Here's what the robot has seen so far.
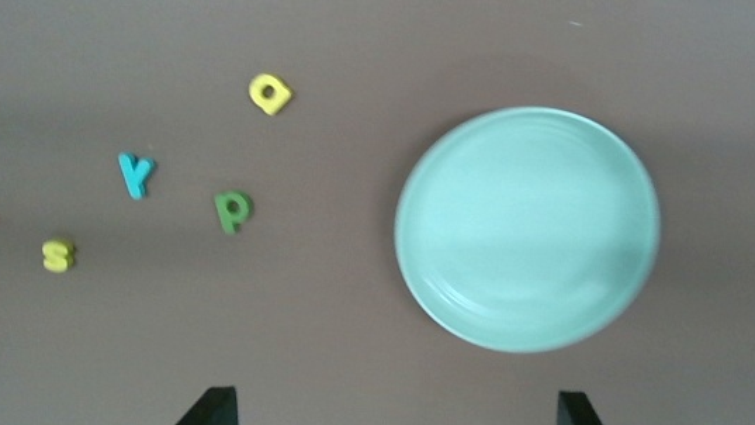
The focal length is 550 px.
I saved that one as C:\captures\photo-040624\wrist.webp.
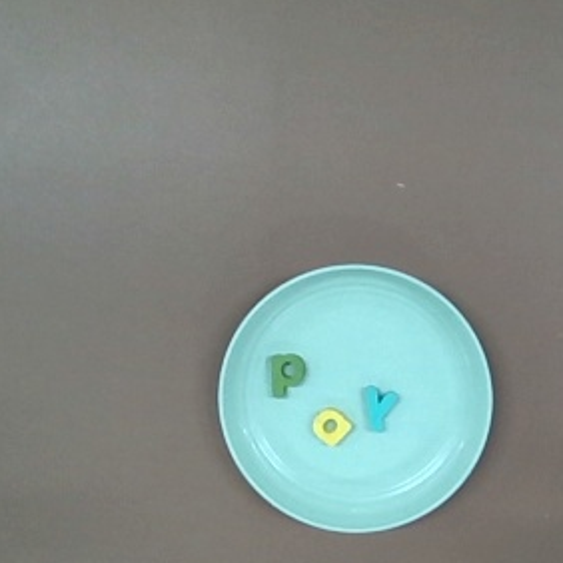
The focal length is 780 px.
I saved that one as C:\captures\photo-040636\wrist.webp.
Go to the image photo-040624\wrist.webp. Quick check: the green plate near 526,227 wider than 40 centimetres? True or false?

False.

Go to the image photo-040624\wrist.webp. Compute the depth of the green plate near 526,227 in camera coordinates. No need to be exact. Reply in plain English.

The depth is 43 centimetres.

